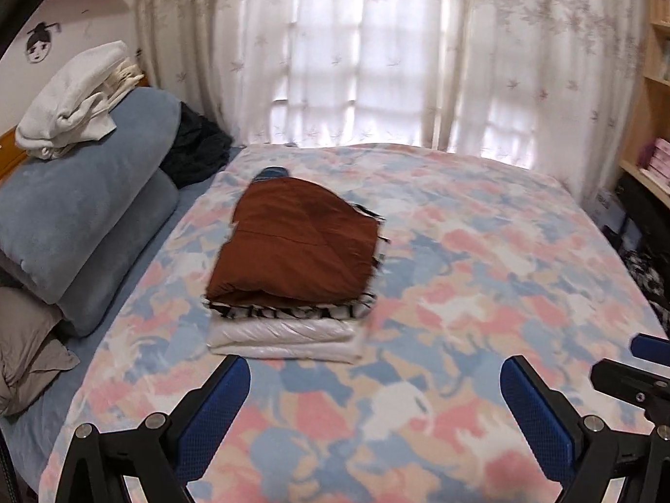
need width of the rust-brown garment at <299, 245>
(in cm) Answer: 24.0 cm.
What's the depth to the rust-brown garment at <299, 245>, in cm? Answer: 47.2 cm.
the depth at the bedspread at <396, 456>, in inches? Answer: 15.5 in.
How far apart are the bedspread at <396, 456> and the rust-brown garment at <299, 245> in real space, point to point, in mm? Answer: 365 mm.
